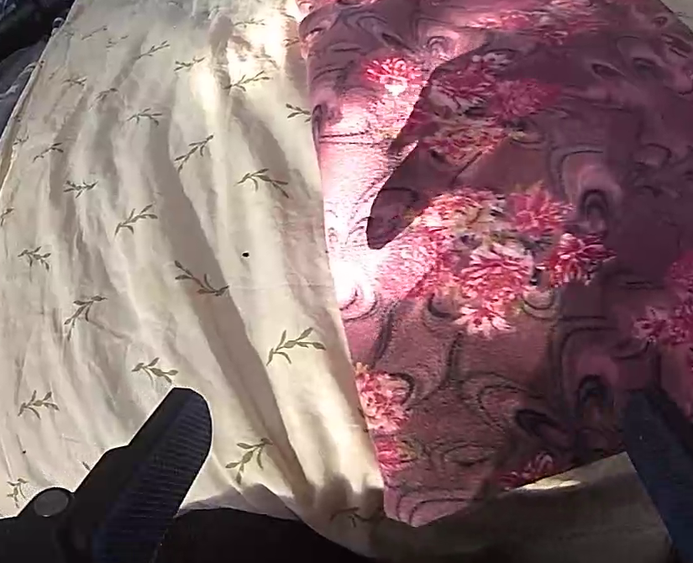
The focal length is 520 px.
The purple floral garment near (569, 217) appears at a camera distance of 16.7 cm.
Pixel (237, 387) is at a depth of 19.5 cm.
Measured from the camera, the cream leaf-print cushion near (132, 200) is 24.0 cm away.
The vector from the purple floral garment near (569, 217) to the cream leaf-print cushion near (132, 200) has a length of 19.9 cm.
The depth of pixel (344, 184) is 18.6 cm.
